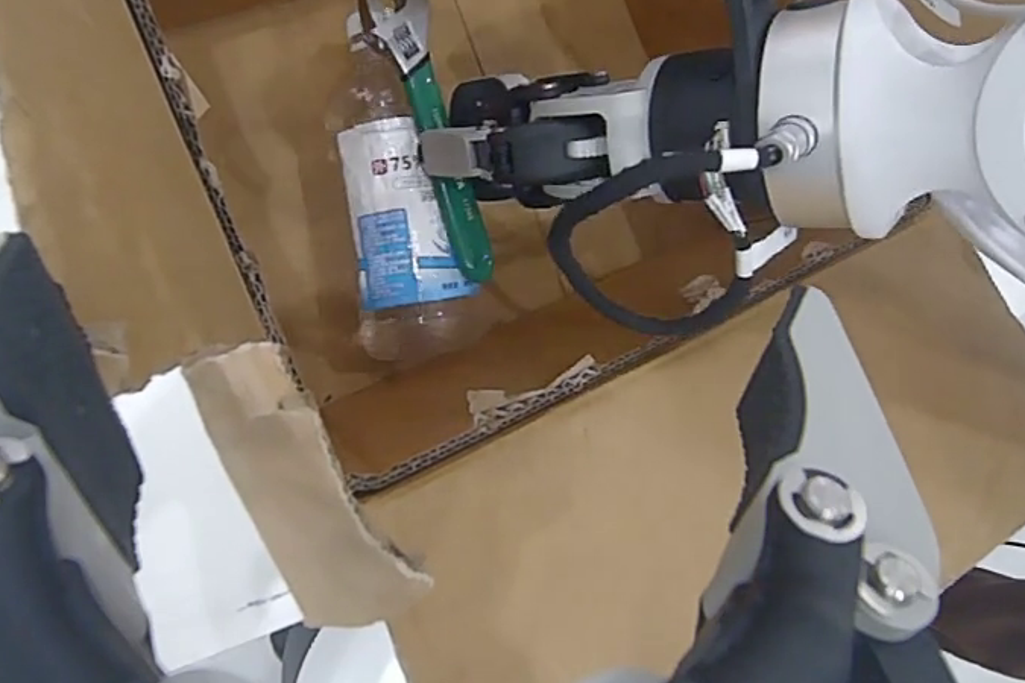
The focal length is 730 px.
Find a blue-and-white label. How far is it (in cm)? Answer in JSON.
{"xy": [403, 243], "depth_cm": 34.8}
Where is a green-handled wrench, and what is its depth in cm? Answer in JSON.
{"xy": [395, 20], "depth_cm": 37.9}
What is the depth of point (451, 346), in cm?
40.3
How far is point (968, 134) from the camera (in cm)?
18.7
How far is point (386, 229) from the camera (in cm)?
34.9
